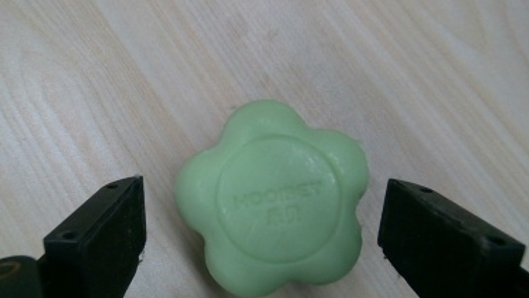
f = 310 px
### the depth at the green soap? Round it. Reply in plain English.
Seen from the camera, the green soap lies at a depth of 4 inches.

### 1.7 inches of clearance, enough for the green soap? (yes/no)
no

